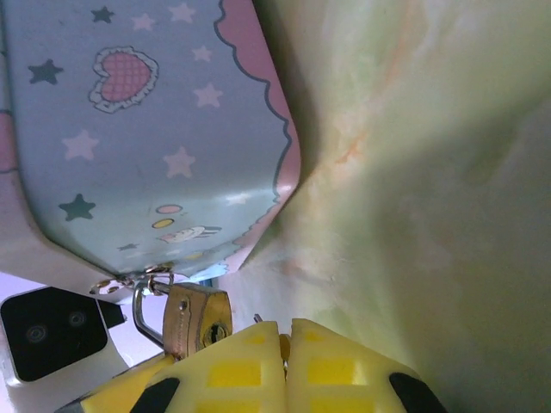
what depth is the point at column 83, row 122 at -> 7.4 cm
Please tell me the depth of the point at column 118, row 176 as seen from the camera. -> 7.4 cm
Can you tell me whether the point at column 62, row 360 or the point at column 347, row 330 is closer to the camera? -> the point at column 347, row 330
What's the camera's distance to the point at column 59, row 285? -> 11.7 cm
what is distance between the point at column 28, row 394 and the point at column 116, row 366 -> 3.8 cm
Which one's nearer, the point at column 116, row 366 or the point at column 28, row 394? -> the point at column 28, row 394
